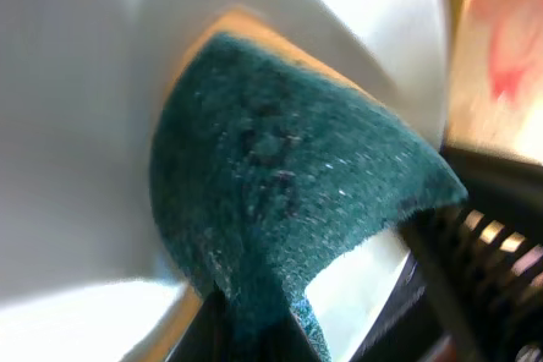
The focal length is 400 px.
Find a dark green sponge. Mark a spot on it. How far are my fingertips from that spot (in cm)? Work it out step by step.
Where the fingertips would meet: pixel (240, 314), depth ≈ 9.5 cm
Dark green sponge: pixel (294, 169), depth ≈ 9.6 cm
Forward = object depth - fingertip depth = 9.6 - 9.5 = 0.1 cm
Right of the fingertips ≈ 1.3 cm
Down from the fingertips ≈ -3.5 cm
Distance = √(forward² + right² + down²) = √(0.1² + 1.3² + (-3.5)²) = 3.7 cm
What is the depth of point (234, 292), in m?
0.089
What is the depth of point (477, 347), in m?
0.097
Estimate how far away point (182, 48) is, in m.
0.081
